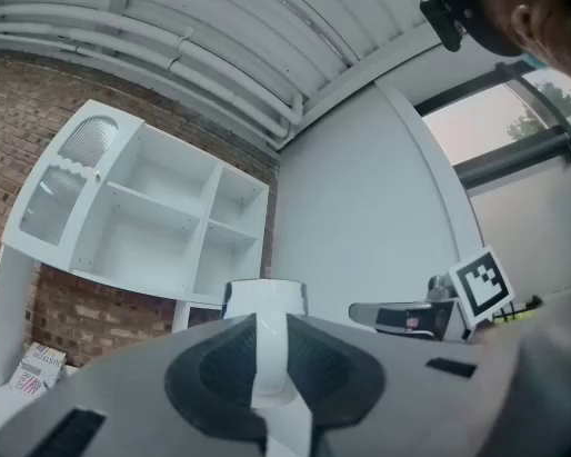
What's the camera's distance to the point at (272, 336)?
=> 9.9 cm or so.
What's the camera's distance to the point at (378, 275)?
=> 70.9 cm or so.
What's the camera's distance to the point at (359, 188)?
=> 92.5 cm or so.
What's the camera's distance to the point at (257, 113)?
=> 110.3 cm or so.
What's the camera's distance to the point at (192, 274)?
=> 54.9 cm or so.
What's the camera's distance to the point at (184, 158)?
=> 72.1 cm or so.
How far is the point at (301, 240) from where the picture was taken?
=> I'd estimate 109.6 cm.
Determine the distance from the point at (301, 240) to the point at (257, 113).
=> Close to 98.8 cm.
